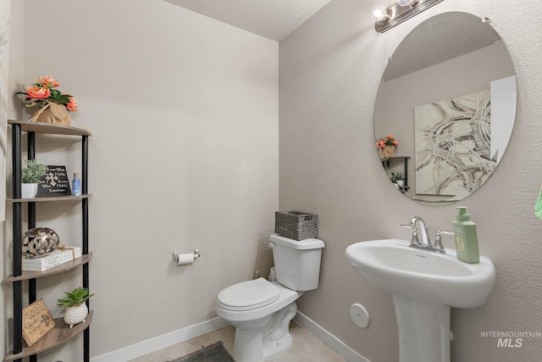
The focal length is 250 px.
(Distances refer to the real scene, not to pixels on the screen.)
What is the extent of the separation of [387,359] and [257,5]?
2530mm

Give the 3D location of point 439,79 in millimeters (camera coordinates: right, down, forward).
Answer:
(868, -522, 1302)

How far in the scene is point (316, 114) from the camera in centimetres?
201

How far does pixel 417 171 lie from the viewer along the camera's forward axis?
1400 mm

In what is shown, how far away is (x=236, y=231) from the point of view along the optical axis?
2.19m

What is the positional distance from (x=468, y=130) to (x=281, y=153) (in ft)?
4.79

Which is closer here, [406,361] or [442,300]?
[442,300]

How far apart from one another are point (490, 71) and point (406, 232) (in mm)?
849

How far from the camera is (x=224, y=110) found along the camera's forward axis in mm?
2129

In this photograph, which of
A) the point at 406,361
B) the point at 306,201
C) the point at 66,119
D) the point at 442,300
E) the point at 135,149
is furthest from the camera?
the point at 306,201

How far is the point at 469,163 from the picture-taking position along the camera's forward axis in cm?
118

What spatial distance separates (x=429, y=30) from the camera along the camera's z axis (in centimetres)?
132

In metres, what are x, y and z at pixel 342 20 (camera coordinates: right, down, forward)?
(0.51, -1.13, 1.79)

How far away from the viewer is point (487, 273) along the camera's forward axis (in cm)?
95

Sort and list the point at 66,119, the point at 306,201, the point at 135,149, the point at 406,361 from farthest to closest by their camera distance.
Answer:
the point at 306,201 > the point at 135,149 > the point at 66,119 > the point at 406,361

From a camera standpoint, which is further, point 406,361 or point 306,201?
point 306,201

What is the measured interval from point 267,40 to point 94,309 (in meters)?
2.51

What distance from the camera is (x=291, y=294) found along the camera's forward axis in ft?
6.07

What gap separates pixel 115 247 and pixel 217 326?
3.37ft

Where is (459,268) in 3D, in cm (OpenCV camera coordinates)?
(80, 37, 107)

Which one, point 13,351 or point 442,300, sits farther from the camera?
point 13,351

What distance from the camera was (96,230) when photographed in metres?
1.66

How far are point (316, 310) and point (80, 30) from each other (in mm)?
2576
